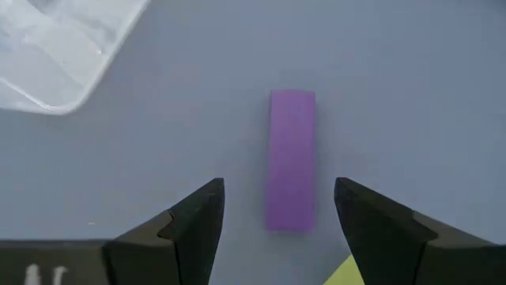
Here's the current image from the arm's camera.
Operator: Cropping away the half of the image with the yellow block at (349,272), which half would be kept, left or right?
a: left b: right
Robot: a
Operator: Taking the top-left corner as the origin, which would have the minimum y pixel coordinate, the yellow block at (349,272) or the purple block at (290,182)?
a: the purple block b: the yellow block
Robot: a
